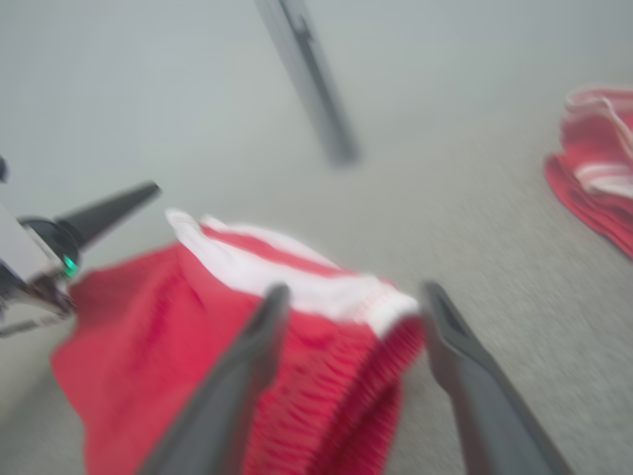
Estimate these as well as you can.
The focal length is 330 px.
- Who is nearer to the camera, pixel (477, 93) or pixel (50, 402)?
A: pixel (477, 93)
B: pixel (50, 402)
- B
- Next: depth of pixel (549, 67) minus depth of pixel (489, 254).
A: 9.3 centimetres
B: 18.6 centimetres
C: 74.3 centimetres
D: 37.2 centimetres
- D
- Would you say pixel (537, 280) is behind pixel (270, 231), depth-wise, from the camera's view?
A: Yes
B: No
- B
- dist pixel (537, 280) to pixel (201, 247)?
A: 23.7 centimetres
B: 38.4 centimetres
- A
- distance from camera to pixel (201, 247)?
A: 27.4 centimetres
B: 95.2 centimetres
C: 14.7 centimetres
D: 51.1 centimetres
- A
